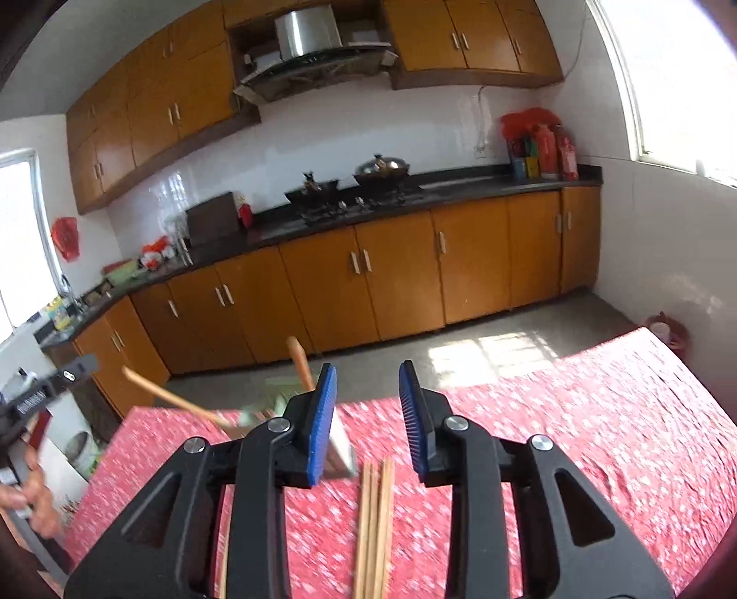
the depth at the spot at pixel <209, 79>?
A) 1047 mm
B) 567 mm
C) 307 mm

A

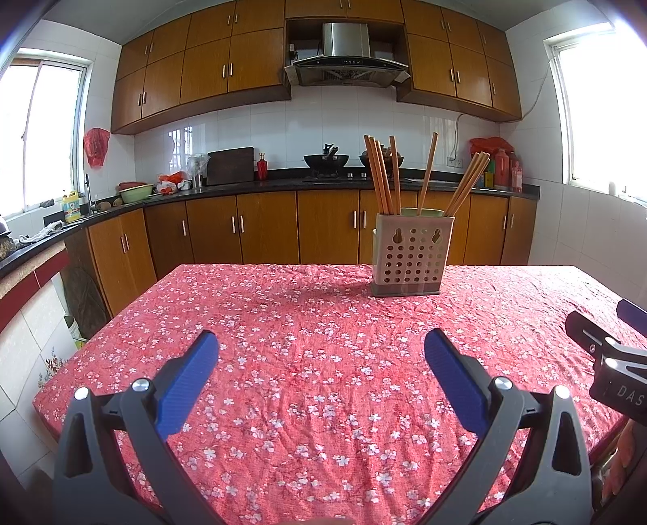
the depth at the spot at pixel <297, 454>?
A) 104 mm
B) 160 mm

B

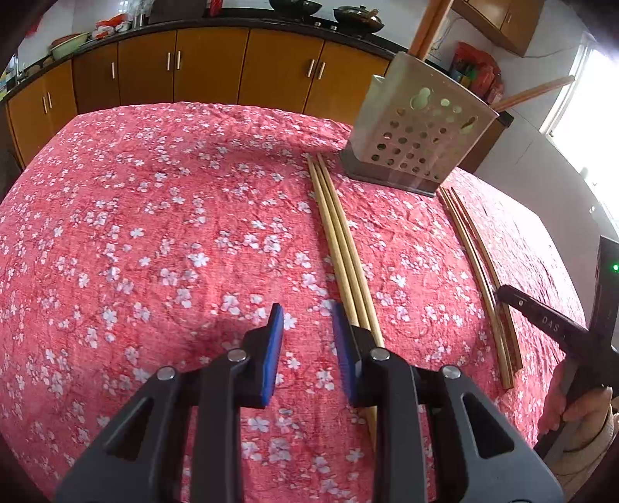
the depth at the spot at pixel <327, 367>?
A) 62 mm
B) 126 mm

B

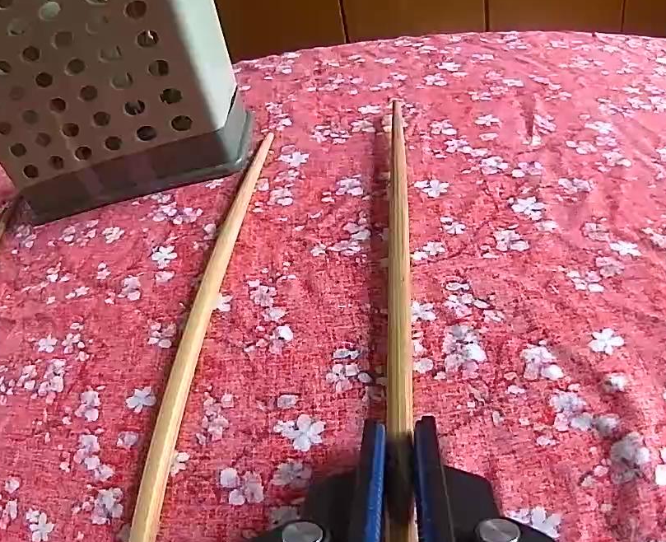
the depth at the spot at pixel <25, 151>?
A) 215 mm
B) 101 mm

A

